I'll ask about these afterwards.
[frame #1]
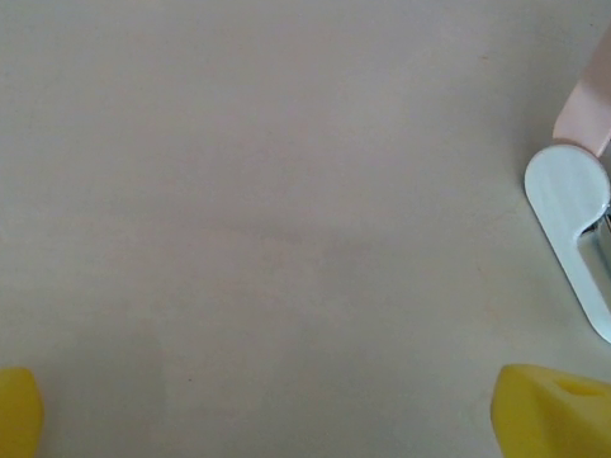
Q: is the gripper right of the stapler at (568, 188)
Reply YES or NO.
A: NO.
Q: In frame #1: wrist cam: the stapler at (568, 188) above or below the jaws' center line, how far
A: Up by 1.2 centimeters.
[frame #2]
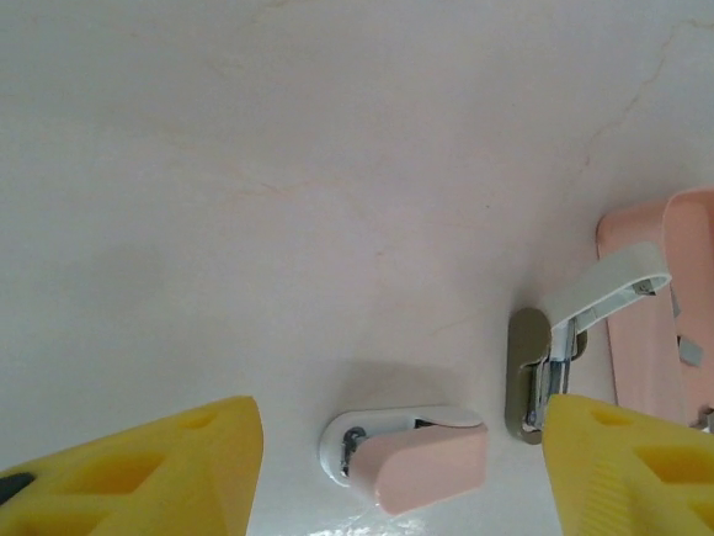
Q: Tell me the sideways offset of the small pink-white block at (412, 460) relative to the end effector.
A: Right by 0.4 centimeters.
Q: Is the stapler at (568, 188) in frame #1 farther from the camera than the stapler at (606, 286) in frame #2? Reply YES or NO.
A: NO.
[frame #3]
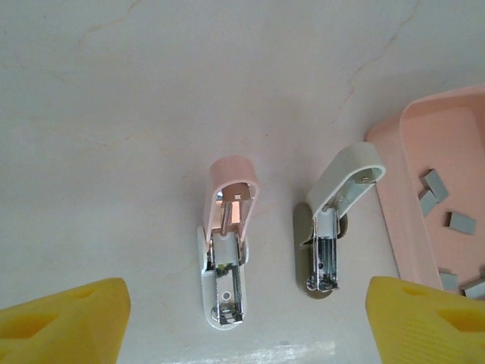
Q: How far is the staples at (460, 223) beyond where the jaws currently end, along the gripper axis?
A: 13.2 centimeters.
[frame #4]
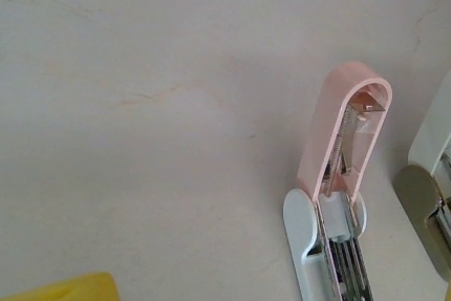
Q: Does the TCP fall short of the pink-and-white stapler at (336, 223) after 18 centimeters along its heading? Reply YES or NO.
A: NO.
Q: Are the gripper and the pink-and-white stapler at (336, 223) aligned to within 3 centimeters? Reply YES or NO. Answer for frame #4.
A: NO.
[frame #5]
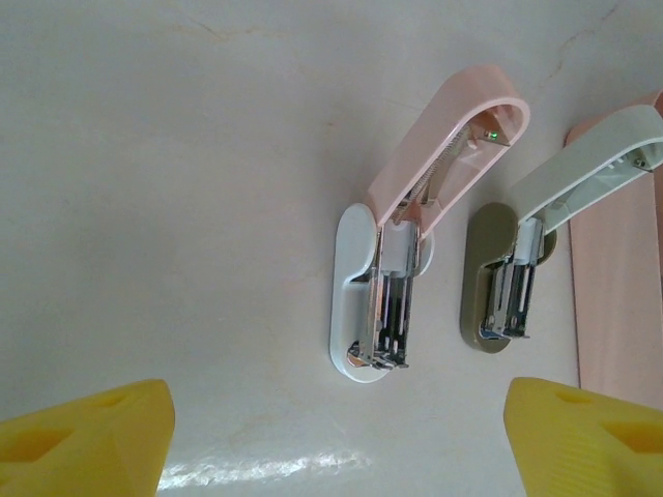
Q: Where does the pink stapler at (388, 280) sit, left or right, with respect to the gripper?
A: Right.
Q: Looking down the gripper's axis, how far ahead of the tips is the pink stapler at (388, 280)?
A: 5.5 centimeters.
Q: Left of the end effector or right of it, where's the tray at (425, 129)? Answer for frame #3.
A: Right.
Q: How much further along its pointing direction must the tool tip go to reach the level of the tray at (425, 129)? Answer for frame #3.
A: 16.9 centimeters.
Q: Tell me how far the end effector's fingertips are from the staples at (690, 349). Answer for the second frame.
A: 28.0 centimeters.
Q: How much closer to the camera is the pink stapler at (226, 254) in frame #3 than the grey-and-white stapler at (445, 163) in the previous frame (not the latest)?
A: 2.9 centimeters.
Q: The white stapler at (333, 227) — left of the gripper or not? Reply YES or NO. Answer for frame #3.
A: NO.
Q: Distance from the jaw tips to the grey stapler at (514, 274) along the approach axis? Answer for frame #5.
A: 8.2 centimeters.
